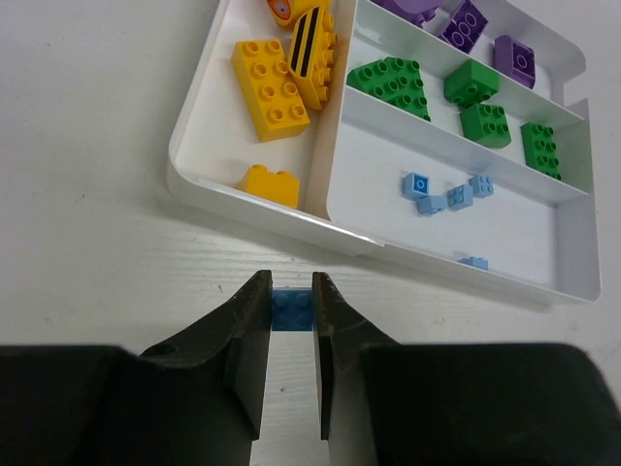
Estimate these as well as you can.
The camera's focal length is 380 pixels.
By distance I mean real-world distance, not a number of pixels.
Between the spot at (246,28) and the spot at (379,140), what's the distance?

128 mm.

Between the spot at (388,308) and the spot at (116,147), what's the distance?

207 mm.

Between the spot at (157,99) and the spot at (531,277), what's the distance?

334 mm.

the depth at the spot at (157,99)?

239 mm.

